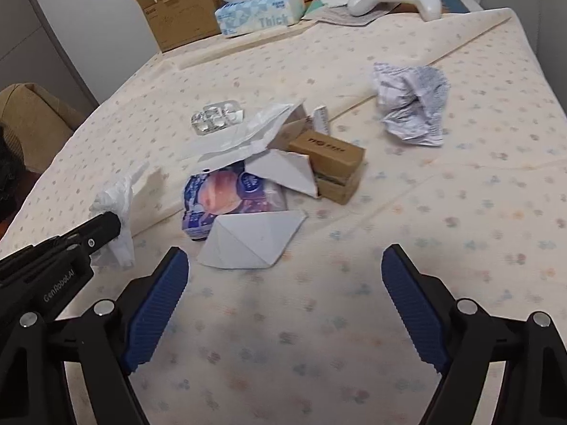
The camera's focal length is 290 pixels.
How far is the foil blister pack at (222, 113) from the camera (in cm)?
28.5
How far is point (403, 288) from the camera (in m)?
0.092
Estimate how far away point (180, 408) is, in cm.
12.7
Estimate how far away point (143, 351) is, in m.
0.067
